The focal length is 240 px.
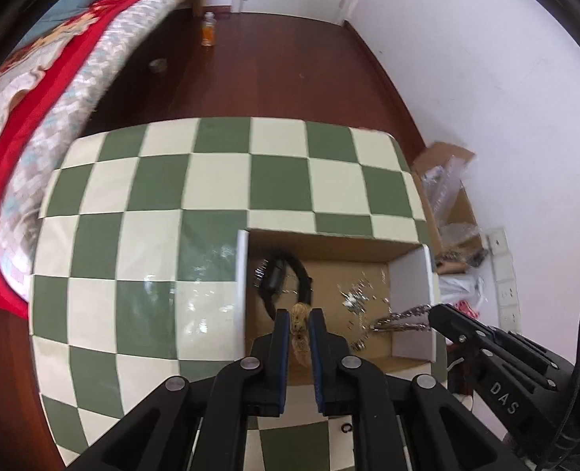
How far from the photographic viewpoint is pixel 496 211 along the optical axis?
2.010 feet

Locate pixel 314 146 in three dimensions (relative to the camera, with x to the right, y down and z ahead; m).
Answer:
(0.034, -0.126, 0.325)

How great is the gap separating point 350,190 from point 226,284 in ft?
0.644

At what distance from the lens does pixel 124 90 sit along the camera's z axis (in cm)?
84.4

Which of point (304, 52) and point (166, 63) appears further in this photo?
point (304, 52)

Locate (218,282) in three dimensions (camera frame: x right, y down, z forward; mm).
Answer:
(-74, 48, 239)

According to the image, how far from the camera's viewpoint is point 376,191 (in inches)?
12.64

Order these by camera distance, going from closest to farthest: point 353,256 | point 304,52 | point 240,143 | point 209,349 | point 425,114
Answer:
point 209,349 → point 353,256 → point 240,143 → point 425,114 → point 304,52

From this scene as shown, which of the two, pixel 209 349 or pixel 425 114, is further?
pixel 425 114

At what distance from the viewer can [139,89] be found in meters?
0.860

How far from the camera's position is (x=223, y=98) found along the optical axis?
917 millimetres

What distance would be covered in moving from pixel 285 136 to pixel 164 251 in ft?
0.716

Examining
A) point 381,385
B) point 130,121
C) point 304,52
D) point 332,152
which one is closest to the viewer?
point 381,385

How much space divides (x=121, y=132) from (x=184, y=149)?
4.74 inches

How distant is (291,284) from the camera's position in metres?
0.252

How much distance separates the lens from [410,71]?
958mm

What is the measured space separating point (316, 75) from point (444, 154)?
0.826 m

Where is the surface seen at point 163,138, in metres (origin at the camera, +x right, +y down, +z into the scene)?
(-0.174, -0.136, 0.283)

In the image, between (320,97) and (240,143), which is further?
(320,97)

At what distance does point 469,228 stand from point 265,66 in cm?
120.4

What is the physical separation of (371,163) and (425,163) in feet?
1.787

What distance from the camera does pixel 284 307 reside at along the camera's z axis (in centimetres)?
24.3

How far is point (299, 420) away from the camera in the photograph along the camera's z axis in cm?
20.3
